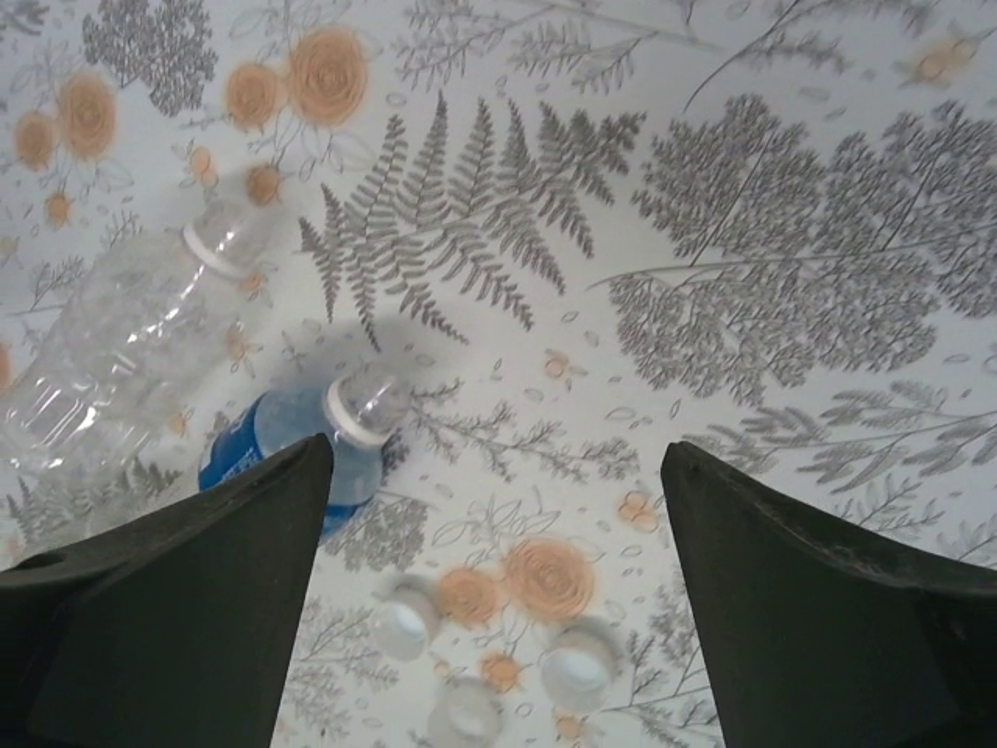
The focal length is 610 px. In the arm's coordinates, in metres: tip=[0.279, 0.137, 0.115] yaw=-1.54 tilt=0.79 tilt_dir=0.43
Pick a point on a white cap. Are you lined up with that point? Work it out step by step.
White cap: pixel (465, 720)
Where the gripper would land if lowered vertically: (593, 382)
Error right in the image ~ -0.058 m
Error up in the image ~ -0.169 m
Image right, in the arm's axes = (cos(yaw), sin(yaw)) = (cos(-1.54), sin(-1.54)) = (0.031, -1.000)
Image up, in the arm's axes = (-sin(yaw), cos(yaw)) = (1.000, 0.031)
Move = error right * image right + error up * image up = -0.058 * (0.031, -1.000) + (-0.169) * (1.000, 0.031) = (-0.171, 0.053) m
Target = tip + move = (0.279, 0.137) + (-0.171, 0.053) = (0.108, 0.190) m
Distance to move = sqrt((-0.171)**2 + 0.053**2) = 0.179 m
Lined up (within 0.02 m)? 0.179 >= 0.02, so no
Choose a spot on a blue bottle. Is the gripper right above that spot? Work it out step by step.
Blue bottle: pixel (359, 412)
Where the gripper would land if lowered vertically: (593, 382)
Error right in the image ~ -0.080 m
Error up in the image ~ -0.010 m
Image right, in the arm's axes = (cos(yaw), sin(yaw)) = (cos(-1.54), sin(-1.54)) = (0.031, -1.000)
Image up, in the arm's axes = (-sin(yaw), cos(yaw)) = (1.000, 0.031)
Move = error right * image right + error up * image up = -0.080 * (0.031, -1.000) + (-0.010) * (1.000, 0.031) = (-0.012, 0.080) m
Target = tip + move = (0.279, 0.137) + (-0.012, 0.080) = (0.267, 0.217) m
Distance to move = sqrt((-0.012)**2 + 0.080**2) = 0.081 m
Lined up (within 0.02 m)? 0.081 >= 0.02, so no
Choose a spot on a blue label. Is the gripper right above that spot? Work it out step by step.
Blue label: pixel (234, 452)
Where the gripper would land if lowered vertically: (593, 382)
Error right in the image ~ -0.127 m
Error up in the image ~ -0.026 m
Image right, in the arm's axes = (cos(yaw), sin(yaw)) = (cos(-1.54), sin(-1.54)) = (0.031, -1.000)
Image up, in the arm's axes = (-sin(yaw), cos(yaw)) = (1.000, 0.031)
Move = error right * image right + error up * image up = -0.127 * (0.031, -1.000) + (-0.026) * (1.000, 0.031) = (-0.030, 0.126) m
Target = tip + move = (0.279, 0.137) + (-0.030, 0.126) = (0.249, 0.263) m
Distance to move = sqrt((-0.030)**2 + 0.126**2) = 0.130 m
Lined up (within 0.02 m)? 0.130 >= 0.02, so no
